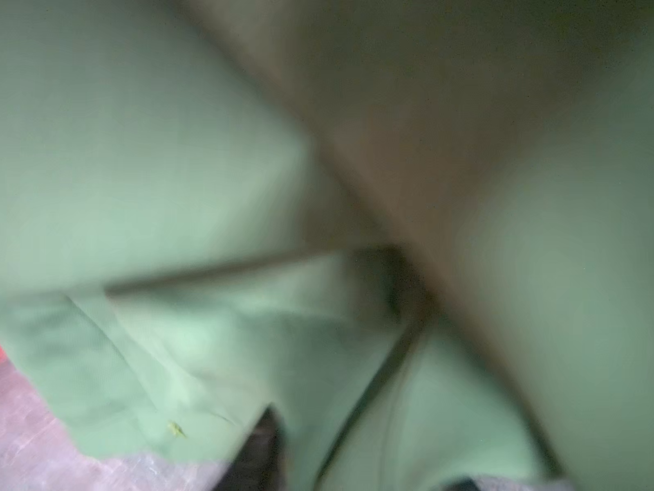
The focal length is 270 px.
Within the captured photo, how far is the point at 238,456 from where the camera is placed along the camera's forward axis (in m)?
0.07

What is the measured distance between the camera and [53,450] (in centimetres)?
24.5

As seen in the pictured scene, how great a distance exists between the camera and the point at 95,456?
225 mm

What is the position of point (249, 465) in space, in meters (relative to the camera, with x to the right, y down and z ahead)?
(-0.018, 0.047, 0.065)

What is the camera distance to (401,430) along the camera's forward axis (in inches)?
2.94

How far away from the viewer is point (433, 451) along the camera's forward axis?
67mm

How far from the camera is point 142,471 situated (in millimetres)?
209

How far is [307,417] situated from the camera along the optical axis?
79 mm

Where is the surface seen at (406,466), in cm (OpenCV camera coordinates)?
(2.1, 5.3, 7.0)

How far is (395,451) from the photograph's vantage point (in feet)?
0.24

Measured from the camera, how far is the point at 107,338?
0.13 metres
